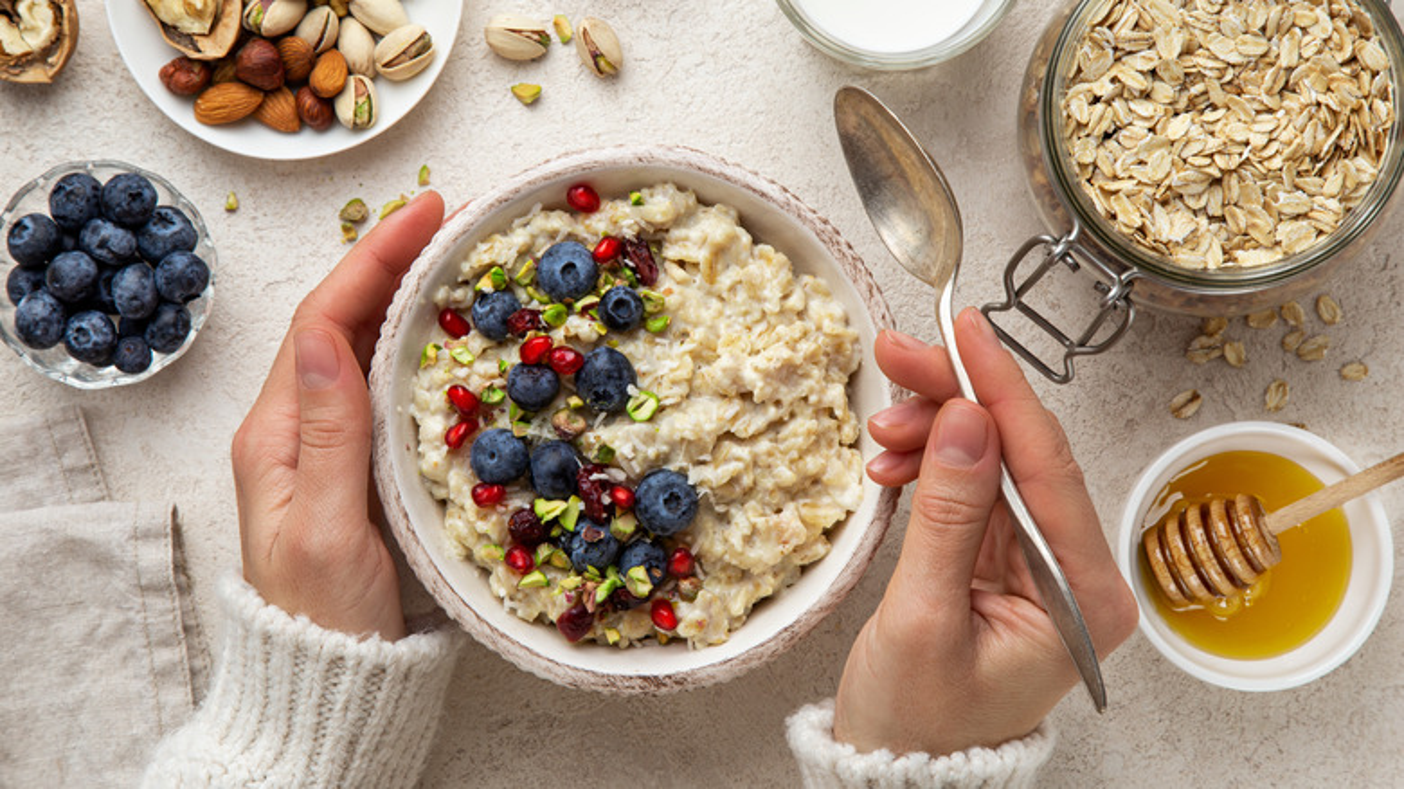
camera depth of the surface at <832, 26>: 49.3 cm
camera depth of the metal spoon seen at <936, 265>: 45.4 cm
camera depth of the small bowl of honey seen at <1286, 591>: 49.4 cm
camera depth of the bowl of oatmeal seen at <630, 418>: 43.0 cm
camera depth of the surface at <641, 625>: 43.9 cm
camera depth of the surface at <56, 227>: 48.5 cm
